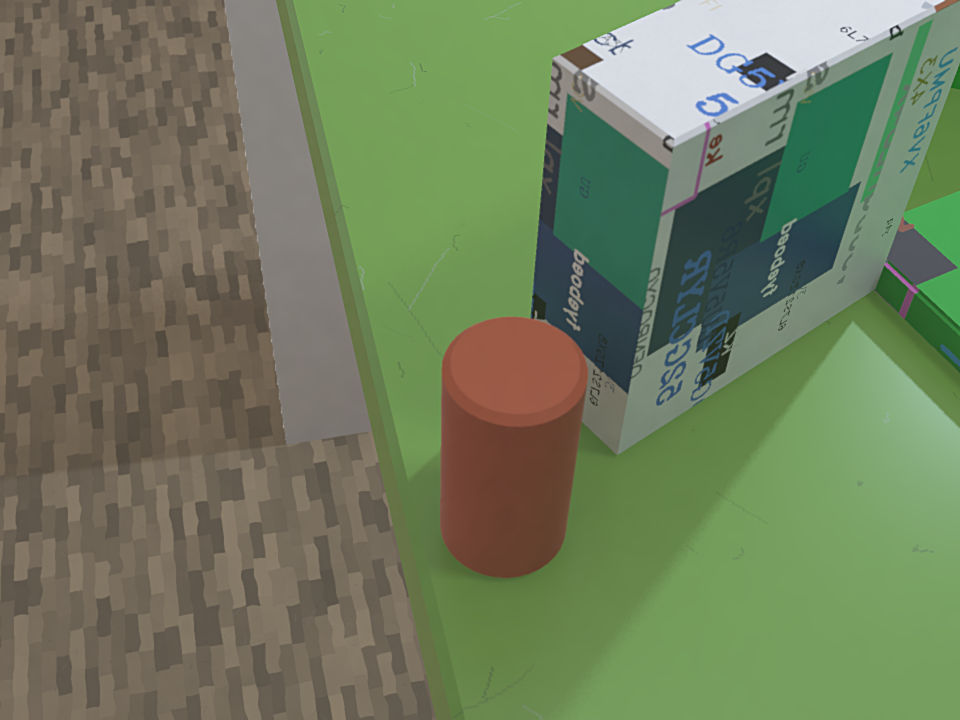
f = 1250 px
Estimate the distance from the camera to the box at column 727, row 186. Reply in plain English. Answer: The camera is separated from the box at column 727, row 186 by 8.4 inches.
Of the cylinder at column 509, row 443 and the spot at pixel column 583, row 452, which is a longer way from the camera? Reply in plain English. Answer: Depth comparison of the cylinder at column 509, row 443 and the spot at pixel column 583, row 452: the farther is the spot at pixel column 583, row 452.
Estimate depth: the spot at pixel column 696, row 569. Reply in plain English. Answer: Looking through the camera, the spot at pixel column 696, row 569 is about 9.3 inches away.
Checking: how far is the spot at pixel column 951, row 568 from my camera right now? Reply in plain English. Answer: The distance from the camera to the spot at pixel column 951, row 568 is 9.4 inches.
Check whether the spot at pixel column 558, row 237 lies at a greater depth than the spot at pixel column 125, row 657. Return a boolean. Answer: False
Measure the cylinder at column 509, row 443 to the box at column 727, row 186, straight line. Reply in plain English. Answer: The distance from the cylinder at column 509, row 443 to the box at column 727, row 186 is 2.3 inches.
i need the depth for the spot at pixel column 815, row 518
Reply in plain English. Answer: The estimated depth of the spot at pixel column 815, row 518 from the camera is 9.6 inches.
